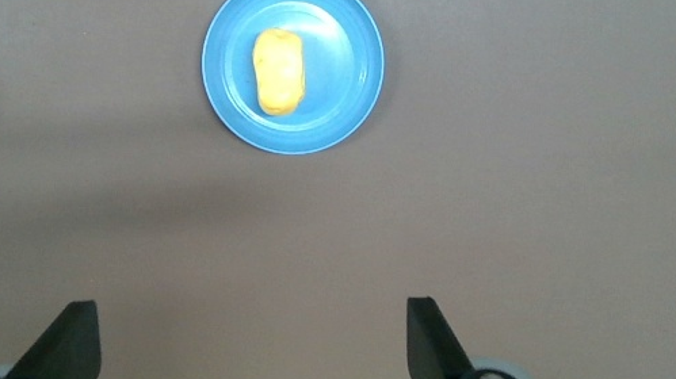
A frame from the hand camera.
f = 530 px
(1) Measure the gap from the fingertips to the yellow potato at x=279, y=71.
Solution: approx 39.2 cm
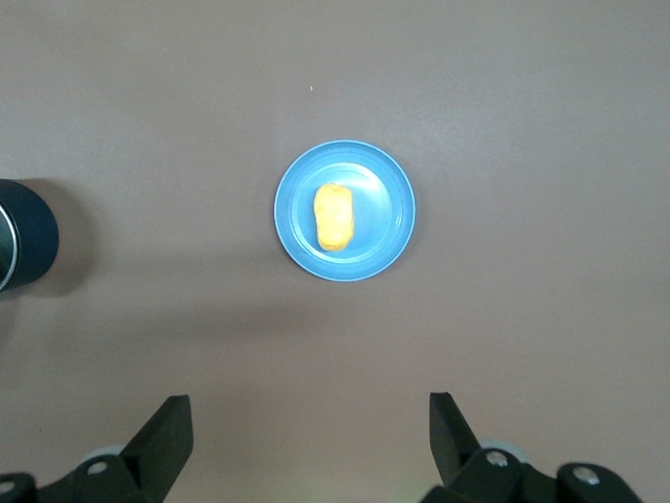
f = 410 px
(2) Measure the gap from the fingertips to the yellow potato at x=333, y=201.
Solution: approx 39.7 cm
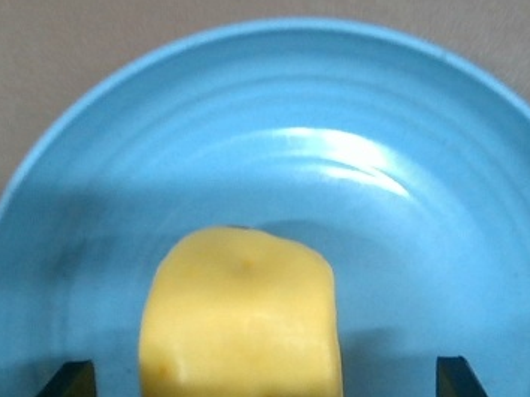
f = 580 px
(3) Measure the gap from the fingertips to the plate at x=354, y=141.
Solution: approx 7.6 cm
